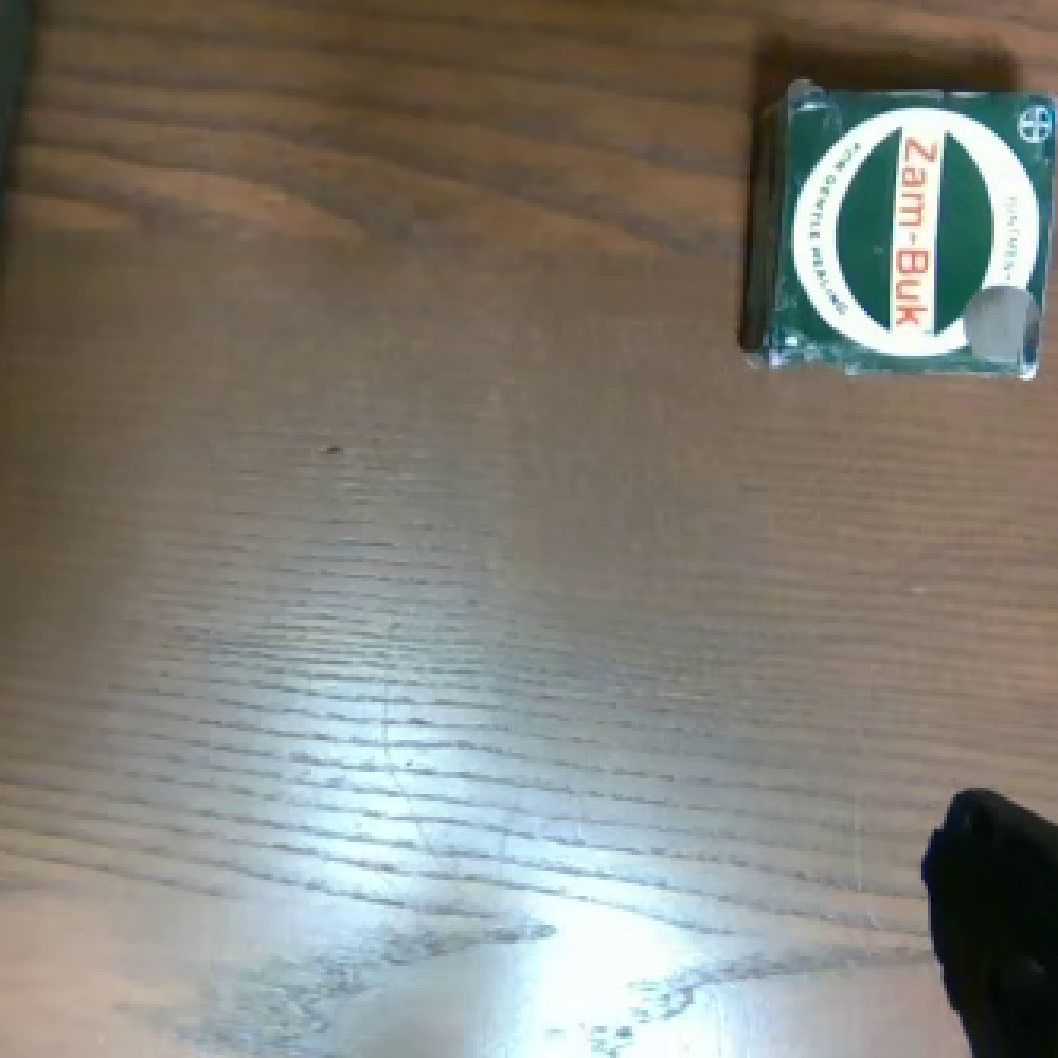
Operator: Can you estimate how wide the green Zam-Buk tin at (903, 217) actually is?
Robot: approx. 64 millimetres
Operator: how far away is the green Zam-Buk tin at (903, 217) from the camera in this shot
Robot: approx. 233 millimetres
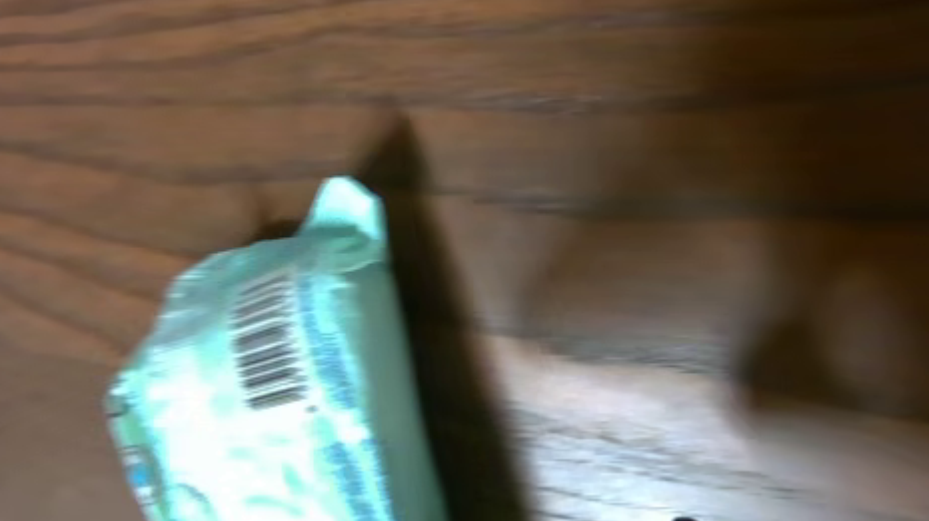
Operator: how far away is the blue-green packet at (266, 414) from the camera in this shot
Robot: approx. 111 millimetres
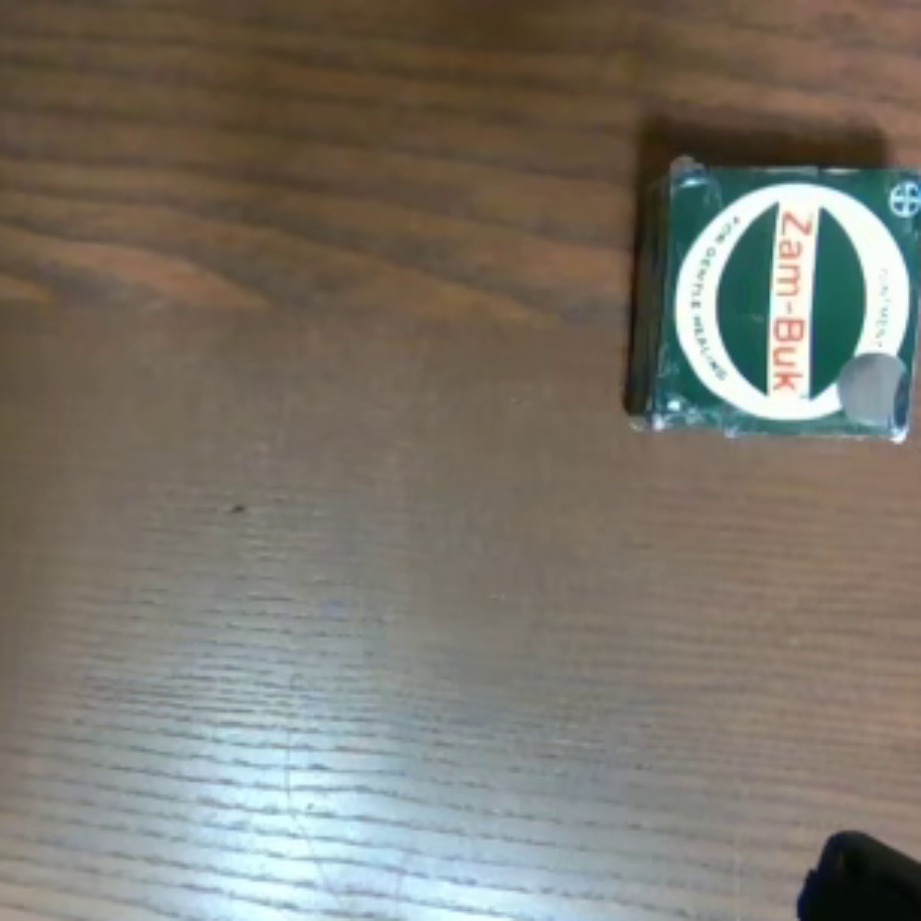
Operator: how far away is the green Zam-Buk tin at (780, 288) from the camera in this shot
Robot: approx. 233 millimetres
